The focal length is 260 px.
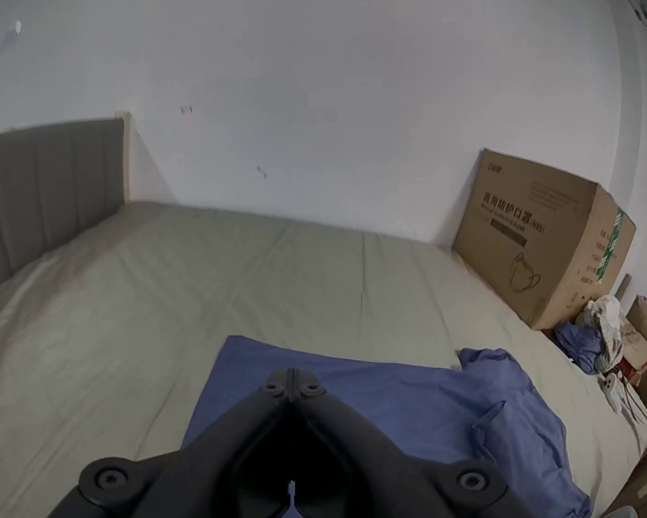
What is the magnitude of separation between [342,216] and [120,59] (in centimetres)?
118.5

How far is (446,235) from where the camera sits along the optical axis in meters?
1.19

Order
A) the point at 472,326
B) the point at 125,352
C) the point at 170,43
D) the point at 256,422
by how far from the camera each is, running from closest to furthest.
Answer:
the point at 256,422
the point at 125,352
the point at 472,326
the point at 170,43

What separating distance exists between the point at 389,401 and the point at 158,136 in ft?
3.74

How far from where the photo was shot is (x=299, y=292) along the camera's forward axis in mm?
592

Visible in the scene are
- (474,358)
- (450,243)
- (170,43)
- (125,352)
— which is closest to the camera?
(125,352)

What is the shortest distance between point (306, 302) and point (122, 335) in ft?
1.22

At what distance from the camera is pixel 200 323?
42.7 cm

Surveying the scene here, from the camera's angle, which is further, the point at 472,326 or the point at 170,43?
the point at 170,43

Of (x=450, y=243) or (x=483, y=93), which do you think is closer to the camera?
(x=483, y=93)

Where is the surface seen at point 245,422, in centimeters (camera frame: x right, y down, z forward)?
(-2.2, 4.9, 6.7)

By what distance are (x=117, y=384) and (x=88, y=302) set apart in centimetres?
22.2

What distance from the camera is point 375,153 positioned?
983 mm

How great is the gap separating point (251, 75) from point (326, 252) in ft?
2.32

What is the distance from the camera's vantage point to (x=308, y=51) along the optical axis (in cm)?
77.5

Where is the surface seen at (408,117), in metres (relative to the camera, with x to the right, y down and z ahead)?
(0.350, -0.556, 0.925)

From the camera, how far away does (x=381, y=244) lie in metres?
0.99

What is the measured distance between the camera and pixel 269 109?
0.86 meters

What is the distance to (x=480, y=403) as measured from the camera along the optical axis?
370 mm

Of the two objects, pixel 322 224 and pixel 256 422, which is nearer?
pixel 256 422

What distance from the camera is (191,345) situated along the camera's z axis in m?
0.38

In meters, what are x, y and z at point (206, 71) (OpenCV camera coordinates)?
(-0.419, -0.707, 0.757)

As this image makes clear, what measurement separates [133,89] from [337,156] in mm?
891
